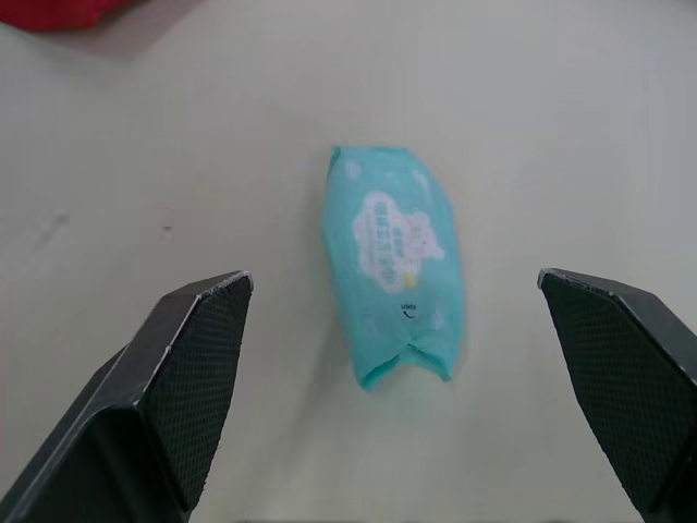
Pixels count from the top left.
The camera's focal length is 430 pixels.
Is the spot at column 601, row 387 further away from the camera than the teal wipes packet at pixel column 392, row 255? No.
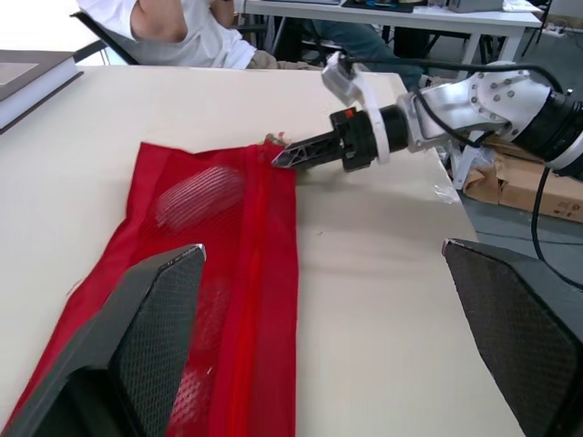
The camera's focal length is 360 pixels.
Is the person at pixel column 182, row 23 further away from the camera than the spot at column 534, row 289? Yes.
